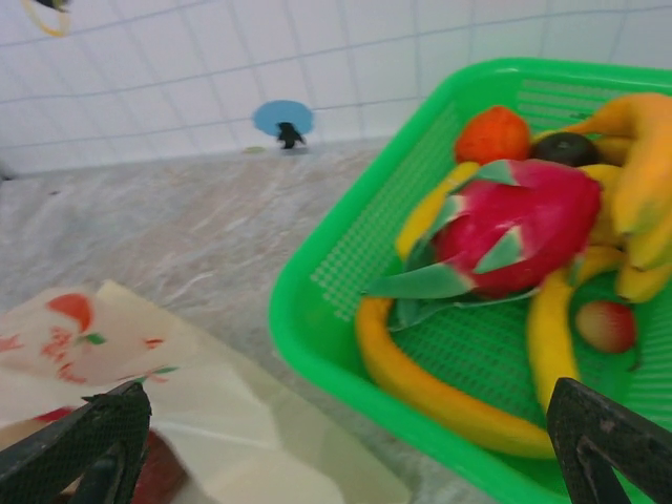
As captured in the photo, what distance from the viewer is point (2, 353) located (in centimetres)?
27.5

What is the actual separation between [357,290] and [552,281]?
156 millimetres

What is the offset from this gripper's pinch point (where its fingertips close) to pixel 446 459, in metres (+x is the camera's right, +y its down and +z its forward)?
(0.052, 0.069, 0.110)

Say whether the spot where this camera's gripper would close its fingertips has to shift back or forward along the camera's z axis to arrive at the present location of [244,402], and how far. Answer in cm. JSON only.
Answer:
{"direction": "forward", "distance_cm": 14.5}

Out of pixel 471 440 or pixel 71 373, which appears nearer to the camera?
pixel 471 440

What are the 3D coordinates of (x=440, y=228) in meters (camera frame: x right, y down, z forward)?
(0.075, -0.018, 0.308)

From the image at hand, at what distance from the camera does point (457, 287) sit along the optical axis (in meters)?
0.306

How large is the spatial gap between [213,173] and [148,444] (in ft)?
1.264

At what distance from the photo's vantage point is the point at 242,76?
531 millimetres

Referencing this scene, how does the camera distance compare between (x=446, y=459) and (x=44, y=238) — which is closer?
(x=446, y=459)

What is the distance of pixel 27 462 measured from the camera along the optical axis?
0.200ft

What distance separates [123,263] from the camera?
0.502 meters

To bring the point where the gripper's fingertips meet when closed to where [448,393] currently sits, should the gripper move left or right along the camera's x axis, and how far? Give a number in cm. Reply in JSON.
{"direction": "right", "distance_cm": 7.3}

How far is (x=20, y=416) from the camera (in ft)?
0.676

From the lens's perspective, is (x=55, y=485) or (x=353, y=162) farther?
(x=353, y=162)

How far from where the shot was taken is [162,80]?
55.3cm

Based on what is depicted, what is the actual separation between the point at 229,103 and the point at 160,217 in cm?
18.3

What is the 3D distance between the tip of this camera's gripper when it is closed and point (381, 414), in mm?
142

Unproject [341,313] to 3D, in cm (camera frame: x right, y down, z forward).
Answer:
(0.1, 5.2, 35.2)

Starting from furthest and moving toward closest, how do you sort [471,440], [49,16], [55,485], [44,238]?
[44,238]
[49,16]
[471,440]
[55,485]

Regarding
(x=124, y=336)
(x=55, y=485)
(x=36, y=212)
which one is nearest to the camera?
(x=55, y=485)

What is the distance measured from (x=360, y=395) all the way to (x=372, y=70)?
403 millimetres

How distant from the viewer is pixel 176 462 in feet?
0.966

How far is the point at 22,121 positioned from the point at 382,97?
0.576m

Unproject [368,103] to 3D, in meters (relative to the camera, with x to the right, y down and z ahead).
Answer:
(0.036, -0.194, 0.534)

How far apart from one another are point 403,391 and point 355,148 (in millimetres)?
358

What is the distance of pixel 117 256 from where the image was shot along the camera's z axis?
1.681 ft
